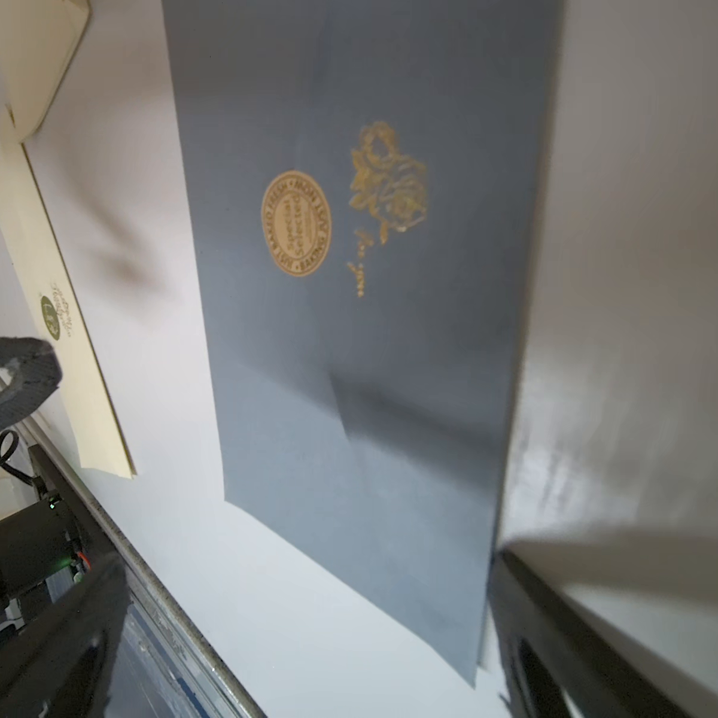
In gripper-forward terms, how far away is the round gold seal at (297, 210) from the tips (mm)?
52 millimeters

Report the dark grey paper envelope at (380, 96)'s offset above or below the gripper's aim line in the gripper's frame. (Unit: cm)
9.5 centimeters up

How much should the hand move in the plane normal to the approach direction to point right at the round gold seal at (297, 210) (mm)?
3 millimeters to the left, then 71 millimeters up

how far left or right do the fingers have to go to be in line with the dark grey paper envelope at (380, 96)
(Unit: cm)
1.5 centimeters to the right

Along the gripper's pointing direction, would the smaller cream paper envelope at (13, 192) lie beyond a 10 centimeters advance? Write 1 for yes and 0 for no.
1

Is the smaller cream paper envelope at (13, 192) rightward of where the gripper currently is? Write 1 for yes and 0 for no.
0

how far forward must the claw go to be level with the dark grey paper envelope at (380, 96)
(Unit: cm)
3.8 centimeters

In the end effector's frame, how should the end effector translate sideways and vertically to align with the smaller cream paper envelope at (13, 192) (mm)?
201 millimeters to the left, then 56 millimeters up

